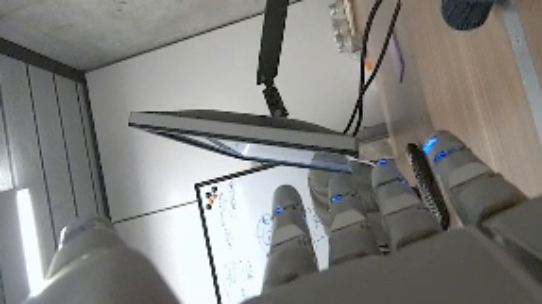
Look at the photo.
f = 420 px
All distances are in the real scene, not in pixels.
The distance from the spot at (514, 153) to the spot at (31, 135) is 2.21 m.
Out of the spot at (138, 167) and the spot at (31, 135), closest to the camera is the spot at (31, 135).
The depth of the spot at (34, 168) is 2.03 m.
From the spot at (34, 168) to the spot at (210, 19) it is 1.15 m.
